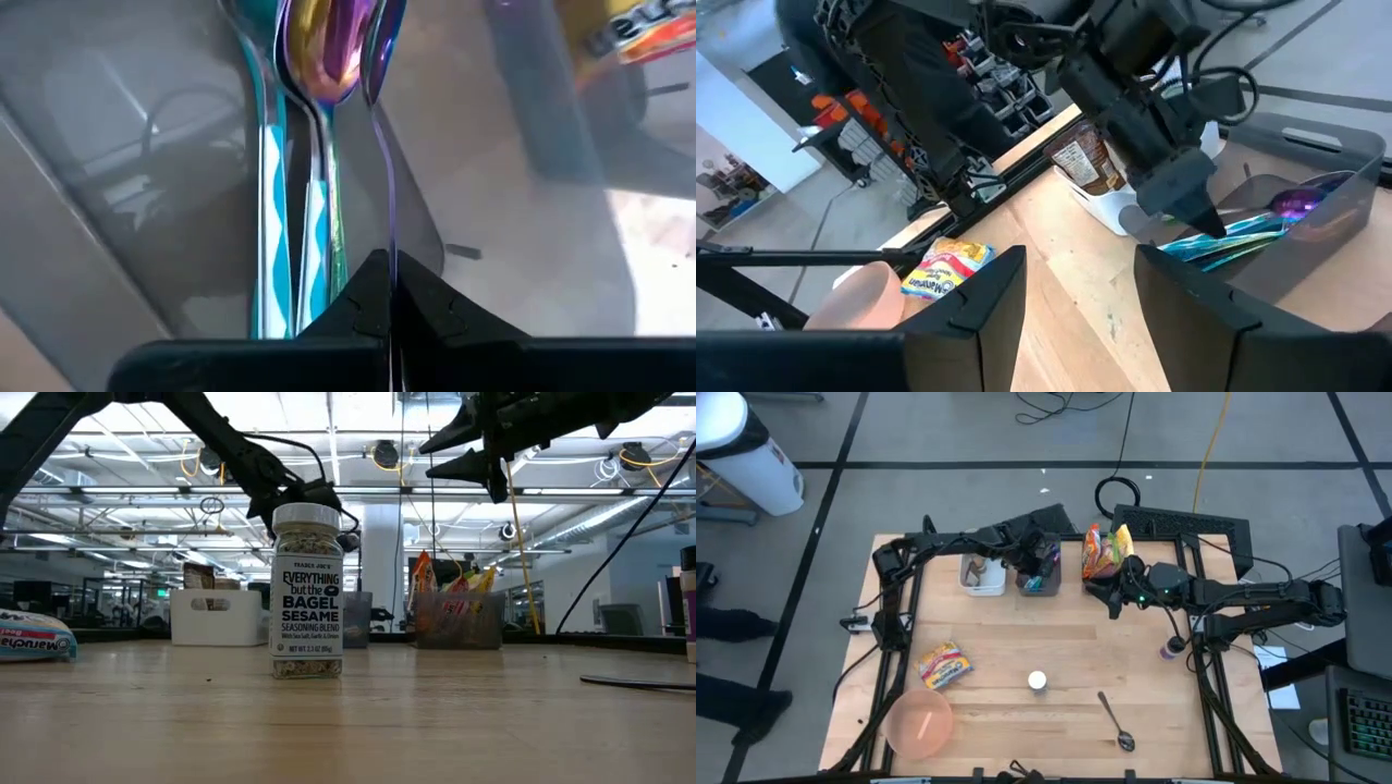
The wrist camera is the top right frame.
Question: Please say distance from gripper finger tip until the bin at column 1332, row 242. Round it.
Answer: 12in

